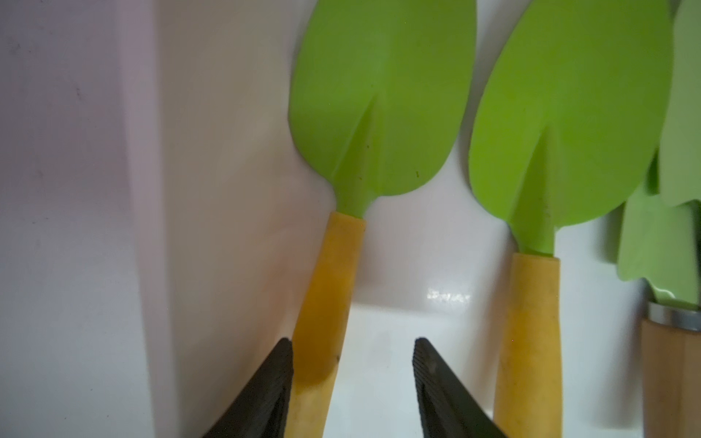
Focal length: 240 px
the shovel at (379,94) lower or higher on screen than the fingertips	higher
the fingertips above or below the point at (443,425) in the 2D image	above
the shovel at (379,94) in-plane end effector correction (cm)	1 right, then 8 up
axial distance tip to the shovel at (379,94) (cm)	5
